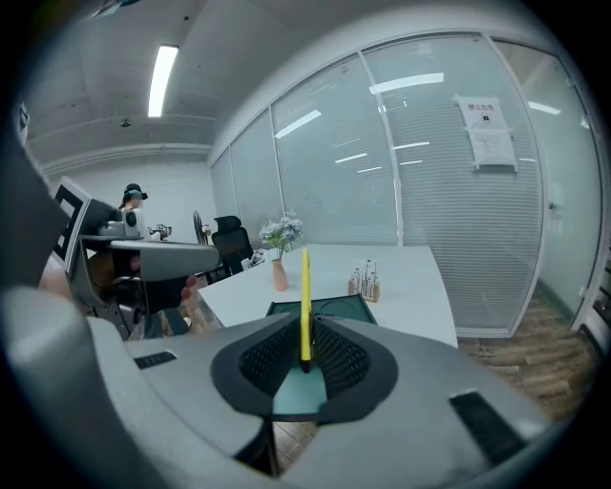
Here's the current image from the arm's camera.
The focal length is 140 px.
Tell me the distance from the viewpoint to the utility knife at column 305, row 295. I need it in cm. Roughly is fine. 12 centimetres.
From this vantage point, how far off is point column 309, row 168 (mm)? 1237 millimetres.
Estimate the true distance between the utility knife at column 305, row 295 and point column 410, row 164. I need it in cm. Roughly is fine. 109 centimetres.
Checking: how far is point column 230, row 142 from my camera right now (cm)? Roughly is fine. 198 centimetres.
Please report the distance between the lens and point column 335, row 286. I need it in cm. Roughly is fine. 57 centimetres.
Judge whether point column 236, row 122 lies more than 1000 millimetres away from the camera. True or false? True.
